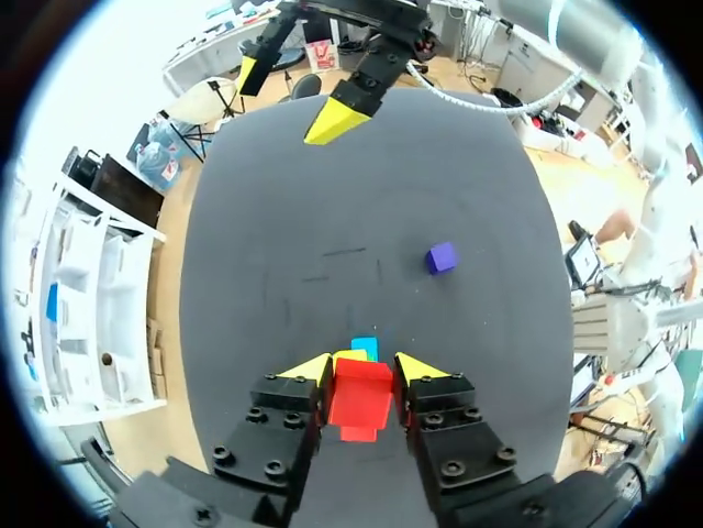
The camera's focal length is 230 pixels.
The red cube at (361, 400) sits 10.2 cm from the camera.
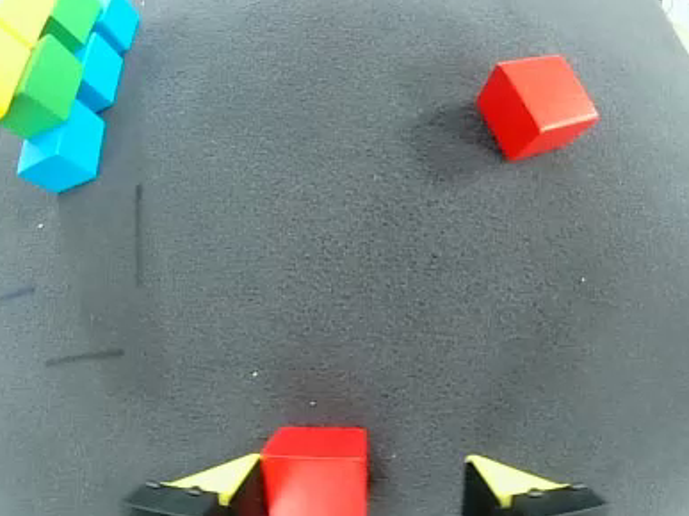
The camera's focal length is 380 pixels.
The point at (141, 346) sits 12.8 cm from the camera.
